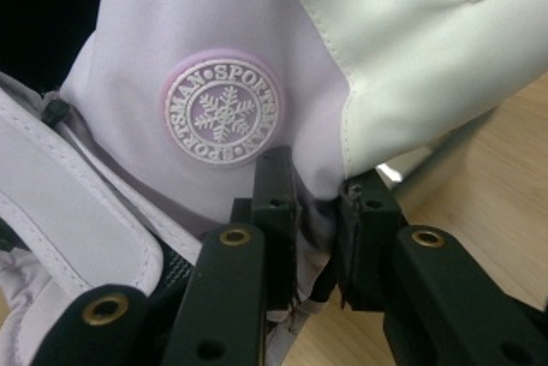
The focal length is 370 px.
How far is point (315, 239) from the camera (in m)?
0.096
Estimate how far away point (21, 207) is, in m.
0.099
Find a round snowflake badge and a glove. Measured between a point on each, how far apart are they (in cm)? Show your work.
Round snowflake badge: pixel (224, 98), depth: about 9.3 cm
Glove: pixel (330, 55), depth: about 9.1 cm
Offset in the image plane: about 2.8 cm
Depth offset = 9.3 - 9.1 = 0.2 cm
Total distance = sqrt(offset in the image plane^2 + depth offset^2) = sqrt(2.8^2 + 0.2^2) = 2.8 cm
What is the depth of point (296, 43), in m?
0.091
